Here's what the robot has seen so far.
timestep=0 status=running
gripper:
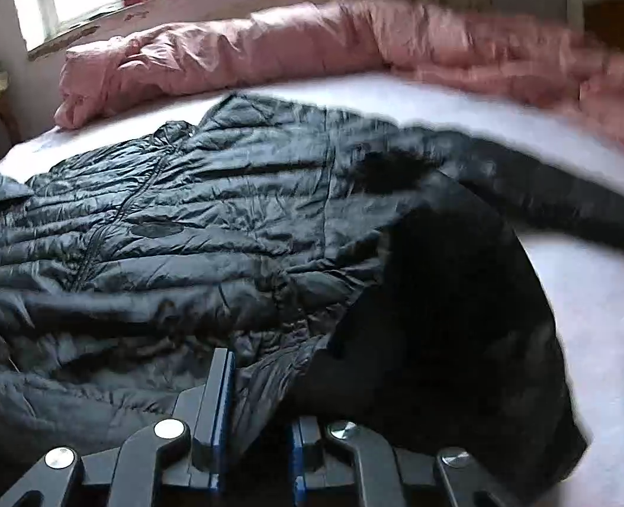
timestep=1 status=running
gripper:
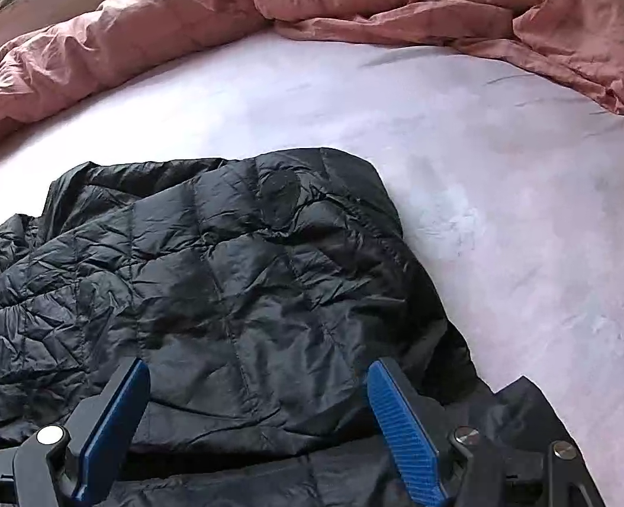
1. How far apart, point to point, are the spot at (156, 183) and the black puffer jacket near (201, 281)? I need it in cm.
12.1
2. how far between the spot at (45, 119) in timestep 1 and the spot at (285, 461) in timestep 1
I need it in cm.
84.7
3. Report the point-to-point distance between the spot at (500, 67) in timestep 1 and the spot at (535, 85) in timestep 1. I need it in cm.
6.6
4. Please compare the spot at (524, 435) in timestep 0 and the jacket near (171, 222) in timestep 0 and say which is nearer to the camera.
spot at (524, 435) in timestep 0
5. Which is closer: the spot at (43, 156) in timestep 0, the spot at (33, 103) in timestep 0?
spot at (43, 156) in timestep 0
